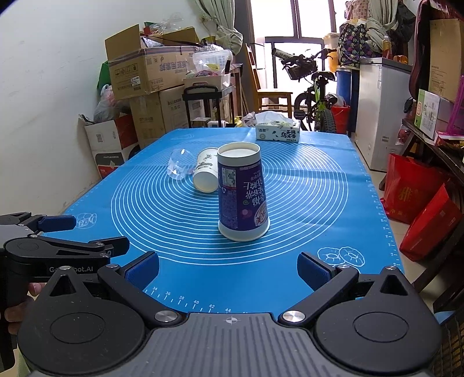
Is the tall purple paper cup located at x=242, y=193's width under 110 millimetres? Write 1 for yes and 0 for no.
1

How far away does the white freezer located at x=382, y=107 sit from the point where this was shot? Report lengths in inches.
41.2 inches

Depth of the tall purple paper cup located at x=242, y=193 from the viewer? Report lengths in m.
0.269 metres

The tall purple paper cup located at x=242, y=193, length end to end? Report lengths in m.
0.137 metres

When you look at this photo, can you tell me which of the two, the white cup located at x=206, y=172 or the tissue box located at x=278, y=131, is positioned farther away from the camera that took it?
The tissue box

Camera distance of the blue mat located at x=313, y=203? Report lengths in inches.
14.3 inches

